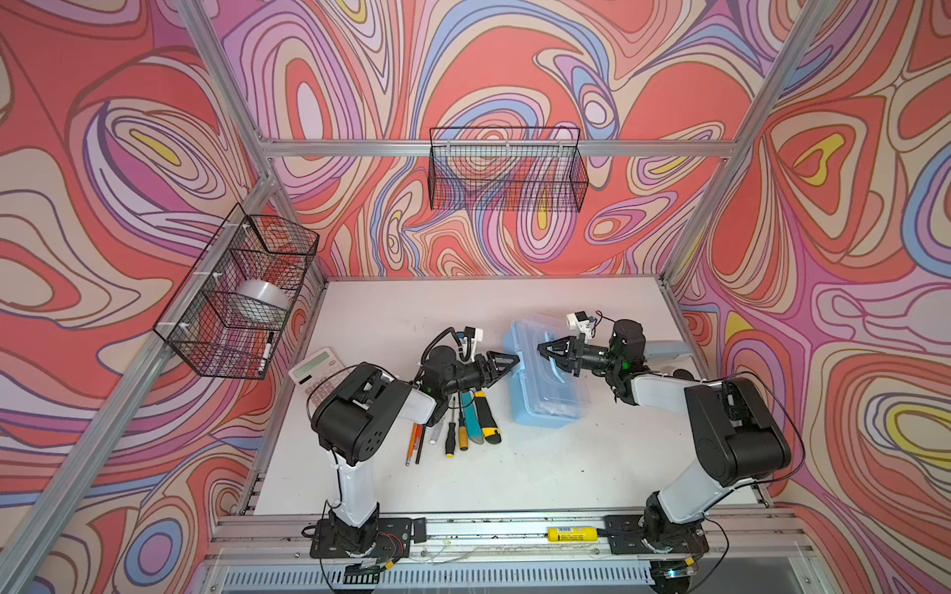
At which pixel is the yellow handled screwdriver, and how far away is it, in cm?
(463, 434), 87.4 cm
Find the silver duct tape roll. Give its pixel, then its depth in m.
(267, 303), 0.714 m
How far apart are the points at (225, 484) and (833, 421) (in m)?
1.234
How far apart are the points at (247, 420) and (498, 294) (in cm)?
80.3
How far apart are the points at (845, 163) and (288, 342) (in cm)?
135.2
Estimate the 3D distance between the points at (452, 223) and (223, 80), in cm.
62.3
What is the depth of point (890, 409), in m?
0.592
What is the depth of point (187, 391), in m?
0.702
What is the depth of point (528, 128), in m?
0.923
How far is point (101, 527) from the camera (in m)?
0.528
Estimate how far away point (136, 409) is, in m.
0.558
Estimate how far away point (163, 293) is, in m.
0.651
